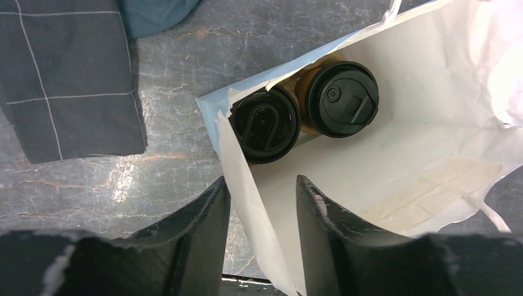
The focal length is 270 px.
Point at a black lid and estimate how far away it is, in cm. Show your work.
Location: (342, 100)
Edge pixels: (342, 61), (342, 137)
Size in the image = 137 - 61 = 76 px
Real size ≈ 8.5 cm
Depth = focal length × real size / size in the image = 270 × 8.5 / 76 = 30.2 cm
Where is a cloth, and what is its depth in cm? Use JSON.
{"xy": [70, 103], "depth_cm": 30.7}
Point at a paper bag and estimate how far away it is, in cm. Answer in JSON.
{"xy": [411, 172], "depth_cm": 22.9}
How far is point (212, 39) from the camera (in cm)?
35.8
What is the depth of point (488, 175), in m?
0.188
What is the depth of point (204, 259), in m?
0.091
